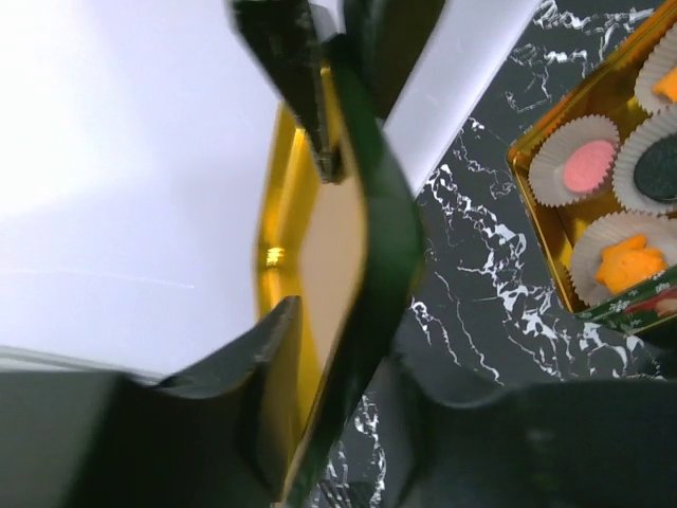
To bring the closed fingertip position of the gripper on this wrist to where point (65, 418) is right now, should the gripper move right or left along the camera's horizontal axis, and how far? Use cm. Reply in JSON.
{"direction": "left", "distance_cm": 2.0}

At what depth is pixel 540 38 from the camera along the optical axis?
444 mm

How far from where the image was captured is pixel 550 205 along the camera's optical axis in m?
0.332

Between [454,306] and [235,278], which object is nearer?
[454,306]

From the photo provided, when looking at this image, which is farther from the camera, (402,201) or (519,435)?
(402,201)

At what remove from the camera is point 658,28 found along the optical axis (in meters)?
0.277

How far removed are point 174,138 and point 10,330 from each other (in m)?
0.423

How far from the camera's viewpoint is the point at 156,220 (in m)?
0.570

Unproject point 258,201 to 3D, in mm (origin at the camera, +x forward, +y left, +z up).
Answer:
(580, 114, 79)

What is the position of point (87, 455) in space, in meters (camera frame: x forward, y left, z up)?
(0.030, 0.019, -0.015)

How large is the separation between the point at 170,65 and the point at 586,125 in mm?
425

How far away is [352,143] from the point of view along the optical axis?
8.8cm

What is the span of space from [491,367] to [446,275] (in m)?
0.125

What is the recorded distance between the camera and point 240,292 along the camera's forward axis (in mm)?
670

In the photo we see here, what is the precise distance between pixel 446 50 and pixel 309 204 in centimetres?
38.0

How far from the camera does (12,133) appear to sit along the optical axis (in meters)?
0.472

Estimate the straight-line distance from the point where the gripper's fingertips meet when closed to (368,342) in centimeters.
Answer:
6.5

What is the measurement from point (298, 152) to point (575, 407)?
0.216m

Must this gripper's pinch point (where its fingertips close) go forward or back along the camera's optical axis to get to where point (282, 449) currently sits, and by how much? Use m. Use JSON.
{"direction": "back", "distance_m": 0.047}

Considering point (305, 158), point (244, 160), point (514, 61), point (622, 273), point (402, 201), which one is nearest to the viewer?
point (402, 201)

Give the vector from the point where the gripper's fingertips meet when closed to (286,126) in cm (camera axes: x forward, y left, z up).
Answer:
(7.8, 2.8, 9.2)

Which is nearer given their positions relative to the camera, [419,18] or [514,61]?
[419,18]

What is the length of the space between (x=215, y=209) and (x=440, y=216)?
30.6 centimetres

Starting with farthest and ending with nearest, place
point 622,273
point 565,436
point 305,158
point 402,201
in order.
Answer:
point 622,273
point 305,158
point 402,201
point 565,436

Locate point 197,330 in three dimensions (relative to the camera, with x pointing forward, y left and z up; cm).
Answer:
(70.3, 24.4, -12.4)

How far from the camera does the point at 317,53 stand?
4.79 inches

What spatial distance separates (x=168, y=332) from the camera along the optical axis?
695 millimetres
